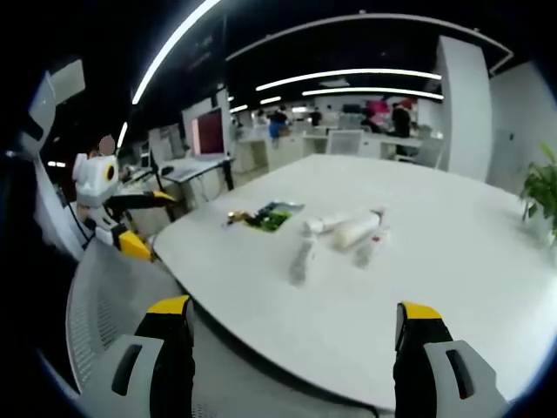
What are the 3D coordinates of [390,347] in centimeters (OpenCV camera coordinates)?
(13.1, 16.8, 16.9)

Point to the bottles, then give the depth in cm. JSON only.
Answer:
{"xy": [344, 235], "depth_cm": 35.0}

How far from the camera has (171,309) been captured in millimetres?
76

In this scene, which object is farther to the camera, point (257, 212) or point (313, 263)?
point (257, 212)

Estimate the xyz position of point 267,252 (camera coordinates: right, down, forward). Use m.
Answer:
(-0.046, 0.074, 0.378)

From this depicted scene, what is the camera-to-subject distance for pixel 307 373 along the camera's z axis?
0.531 ft

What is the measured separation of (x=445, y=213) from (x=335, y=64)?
4492 millimetres

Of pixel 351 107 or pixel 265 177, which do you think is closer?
pixel 265 177

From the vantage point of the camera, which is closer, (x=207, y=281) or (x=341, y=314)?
(x=341, y=314)

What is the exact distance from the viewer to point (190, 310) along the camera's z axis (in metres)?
0.089

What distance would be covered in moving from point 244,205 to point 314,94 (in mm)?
4686

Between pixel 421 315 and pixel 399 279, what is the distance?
9.14 inches

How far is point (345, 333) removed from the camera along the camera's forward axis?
204mm

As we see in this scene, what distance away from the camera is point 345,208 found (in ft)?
1.664

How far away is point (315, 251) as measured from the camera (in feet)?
1.199

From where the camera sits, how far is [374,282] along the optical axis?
273 mm

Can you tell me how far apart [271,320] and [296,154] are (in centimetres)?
268.6

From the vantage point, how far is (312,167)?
36.70 inches
